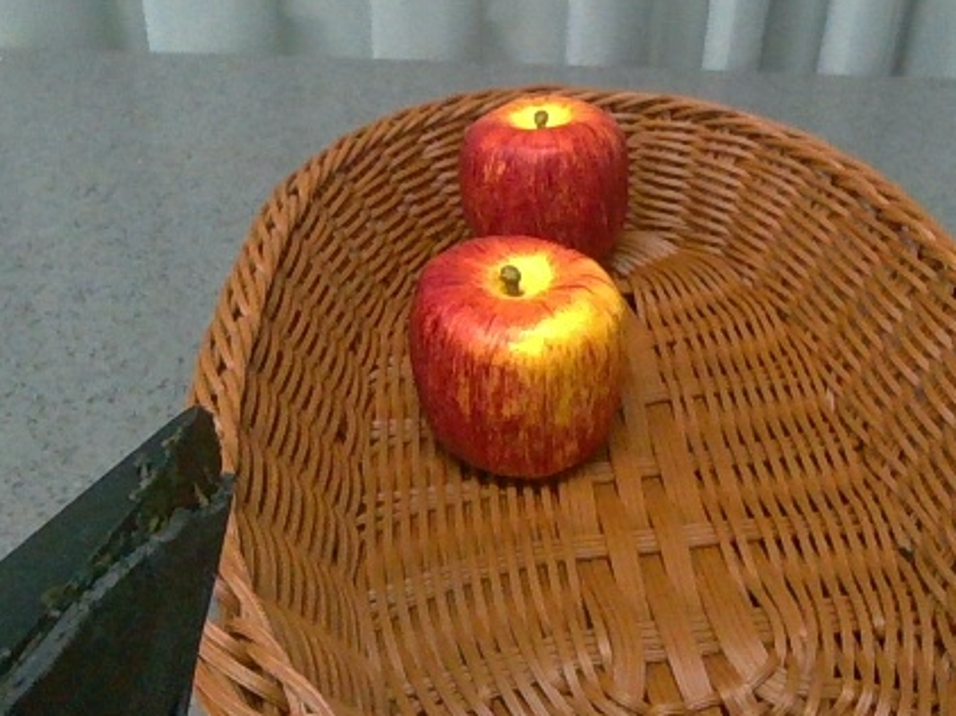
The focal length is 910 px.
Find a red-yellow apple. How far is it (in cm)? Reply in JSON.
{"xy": [517, 320], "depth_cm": 25.8}
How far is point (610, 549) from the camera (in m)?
0.26
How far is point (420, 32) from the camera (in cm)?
64.7
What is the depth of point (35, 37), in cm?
67.2
